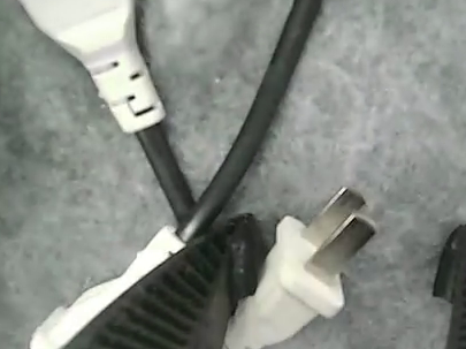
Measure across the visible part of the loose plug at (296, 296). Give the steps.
Physical size ≈ 1.8 cm
Opposite edges: (260, 278), (335, 315)
Size in the image = sqrt((335 - 260)^2 + (315 - 278)^2) = 84 px
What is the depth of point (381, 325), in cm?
12.4
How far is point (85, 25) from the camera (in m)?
0.096
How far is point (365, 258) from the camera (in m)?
0.119
